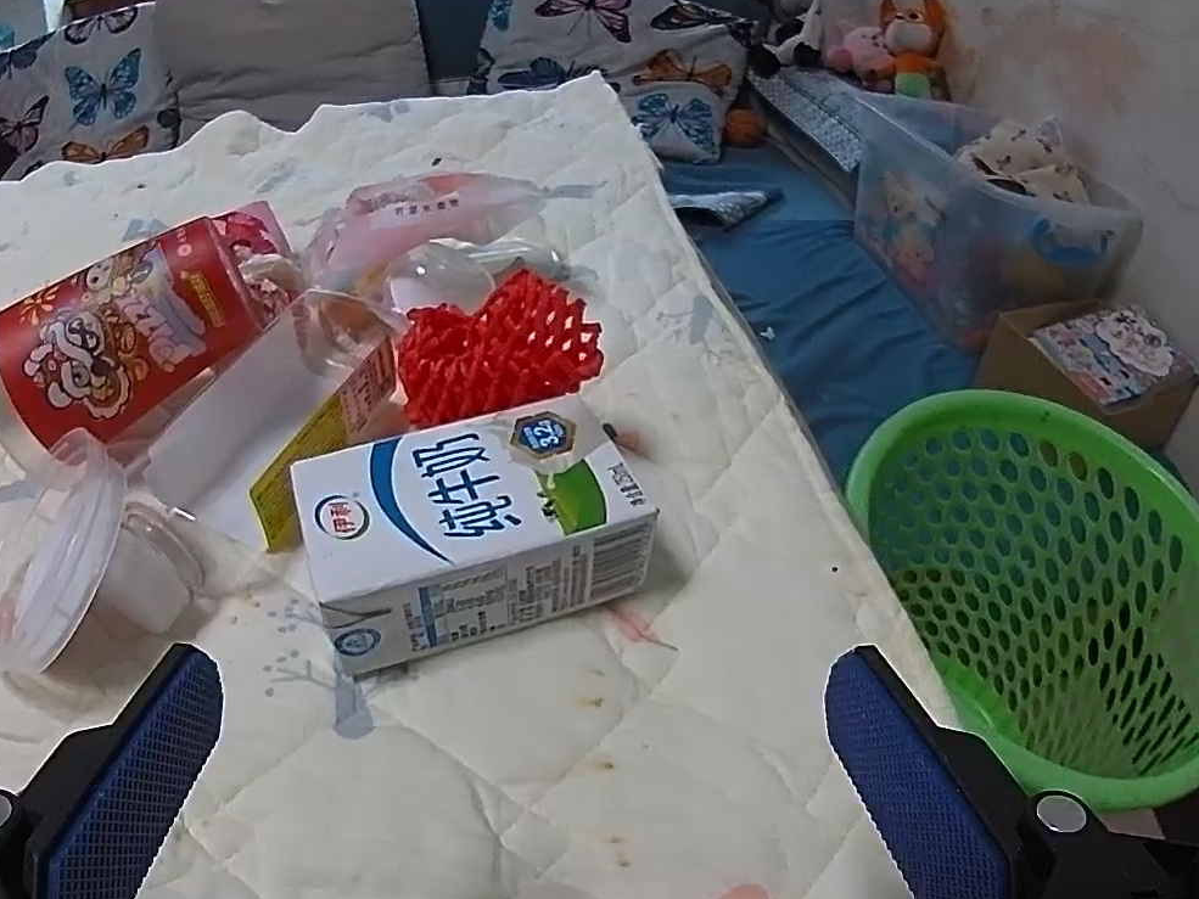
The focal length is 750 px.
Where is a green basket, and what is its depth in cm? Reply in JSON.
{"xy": [1059, 606], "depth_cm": 41.8}
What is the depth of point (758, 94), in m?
1.540
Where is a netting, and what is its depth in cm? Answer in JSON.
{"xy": [498, 350], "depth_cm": 27.4}
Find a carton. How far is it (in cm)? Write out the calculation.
Location: (474, 539)
Endpoints: (308, 575), (642, 484)
Size in pixels = √((642 - 308)² + (575 - 484)²) = 346 px
Actual size ≈ 10.6 cm
Depth = focal length · actual size / size in pixels = 750 · 10.6 / 346 = 23.0 cm
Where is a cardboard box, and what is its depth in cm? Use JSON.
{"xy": [1108, 363], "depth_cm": 74.5}
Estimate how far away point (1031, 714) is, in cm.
43.6
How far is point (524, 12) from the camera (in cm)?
145.7
